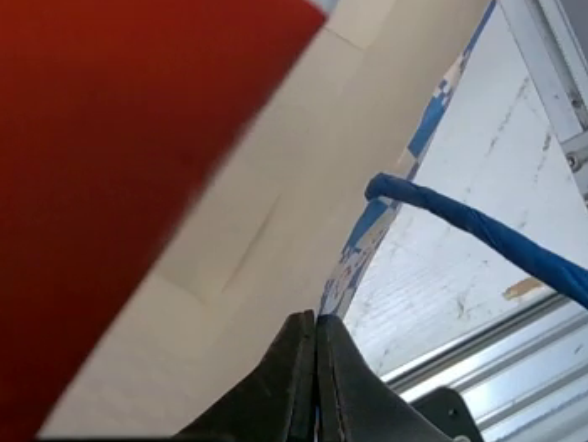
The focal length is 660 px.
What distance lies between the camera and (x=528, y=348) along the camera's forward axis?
41.8cm

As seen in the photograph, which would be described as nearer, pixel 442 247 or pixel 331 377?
pixel 331 377

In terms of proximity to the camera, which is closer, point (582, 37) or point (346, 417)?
point (346, 417)

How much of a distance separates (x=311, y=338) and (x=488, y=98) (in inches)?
13.11

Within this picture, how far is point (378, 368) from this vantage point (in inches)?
16.31

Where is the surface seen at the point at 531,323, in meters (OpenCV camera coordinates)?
(0.154, 0.066, 0.419)

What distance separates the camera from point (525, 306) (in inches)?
16.56

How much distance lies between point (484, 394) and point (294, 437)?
365 millimetres

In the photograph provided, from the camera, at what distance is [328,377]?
0.341 ft

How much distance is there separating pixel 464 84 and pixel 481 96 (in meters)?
0.013

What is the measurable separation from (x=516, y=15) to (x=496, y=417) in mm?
260

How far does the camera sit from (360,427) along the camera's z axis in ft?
0.270

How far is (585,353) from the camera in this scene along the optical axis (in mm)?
420

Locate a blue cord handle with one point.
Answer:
(580,289)

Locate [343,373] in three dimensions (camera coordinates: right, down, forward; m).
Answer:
(0.008, 0.024, 0.104)

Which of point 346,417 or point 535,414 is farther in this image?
point 535,414

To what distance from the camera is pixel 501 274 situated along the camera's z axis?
42.0cm

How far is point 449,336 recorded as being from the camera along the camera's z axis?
41.7cm
